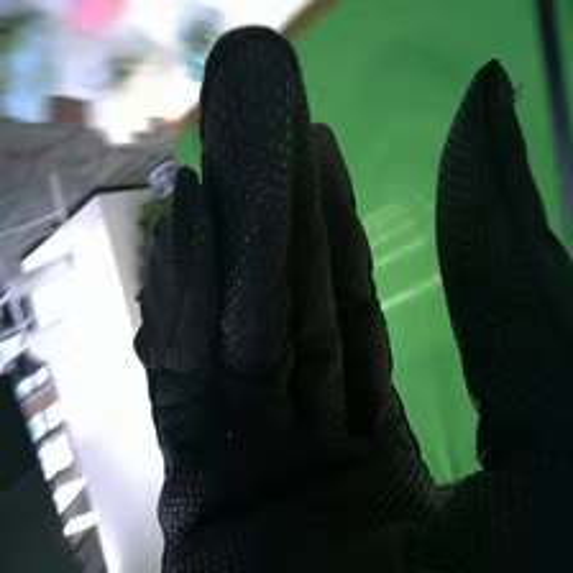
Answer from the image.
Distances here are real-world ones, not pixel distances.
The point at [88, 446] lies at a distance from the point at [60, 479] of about 4.3 feet.
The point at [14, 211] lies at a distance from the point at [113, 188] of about 2.4 feet.
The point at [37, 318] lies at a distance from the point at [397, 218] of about 10.3 feet.
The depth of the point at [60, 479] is 12.3 feet.
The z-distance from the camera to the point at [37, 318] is 8.6 feet.
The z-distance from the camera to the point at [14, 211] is 7.2 feet.
